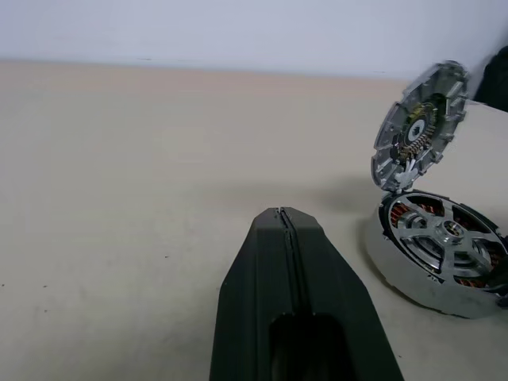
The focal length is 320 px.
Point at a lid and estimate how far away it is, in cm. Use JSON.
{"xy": [417, 130], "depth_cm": 20.5}
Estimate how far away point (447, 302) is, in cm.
17.1
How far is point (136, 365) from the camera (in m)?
0.130
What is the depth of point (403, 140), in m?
0.205
